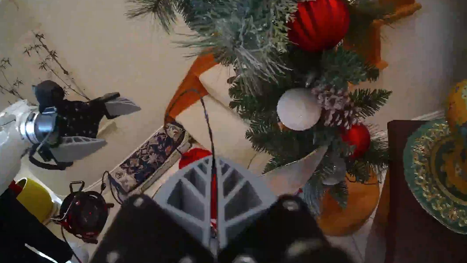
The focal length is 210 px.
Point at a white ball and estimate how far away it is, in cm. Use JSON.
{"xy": [298, 108], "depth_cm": 31.5}
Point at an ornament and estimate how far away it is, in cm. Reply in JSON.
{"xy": [319, 24], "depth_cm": 22.4}
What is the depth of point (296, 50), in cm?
27.7
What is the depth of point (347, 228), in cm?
73.1
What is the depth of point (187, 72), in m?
1.844
